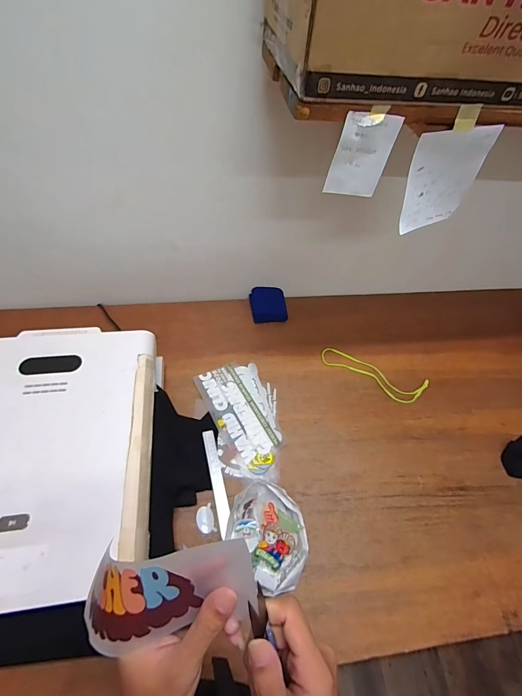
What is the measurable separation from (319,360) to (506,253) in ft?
2.79

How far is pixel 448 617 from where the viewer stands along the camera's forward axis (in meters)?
0.68

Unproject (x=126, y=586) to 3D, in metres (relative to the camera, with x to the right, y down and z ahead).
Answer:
(-0.094, 0.167, 0.235)

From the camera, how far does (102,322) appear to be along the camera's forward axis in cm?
100.5

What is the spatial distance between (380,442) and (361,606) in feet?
1.14

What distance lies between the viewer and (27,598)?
50.8 centimetres

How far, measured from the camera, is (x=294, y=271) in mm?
1116

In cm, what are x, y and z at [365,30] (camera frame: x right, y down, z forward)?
(10.9, -33.2, 35.2)

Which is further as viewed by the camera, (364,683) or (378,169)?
(364,683)

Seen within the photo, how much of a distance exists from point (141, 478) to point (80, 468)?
10.6 centimetres

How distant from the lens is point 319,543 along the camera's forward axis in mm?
729

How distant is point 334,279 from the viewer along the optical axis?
3.692ft

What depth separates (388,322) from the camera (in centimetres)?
110.5

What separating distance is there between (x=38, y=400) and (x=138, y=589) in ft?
1.88

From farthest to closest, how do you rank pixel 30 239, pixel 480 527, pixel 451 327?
pixel 451 327, pixel 30 239, pixel 480 527

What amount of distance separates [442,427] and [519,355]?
39.6cm

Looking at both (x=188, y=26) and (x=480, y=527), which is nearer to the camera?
(x=188, y=26)

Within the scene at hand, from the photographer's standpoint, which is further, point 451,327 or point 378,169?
point 451,327

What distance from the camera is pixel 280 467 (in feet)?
2.64

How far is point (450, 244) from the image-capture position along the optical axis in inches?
47.65

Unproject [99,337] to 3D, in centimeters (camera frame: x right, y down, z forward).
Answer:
(-37.1, -2.5, 77.2)

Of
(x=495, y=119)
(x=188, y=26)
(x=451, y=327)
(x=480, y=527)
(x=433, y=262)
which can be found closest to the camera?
(x=495, y=119)

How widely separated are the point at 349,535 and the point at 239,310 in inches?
27.63
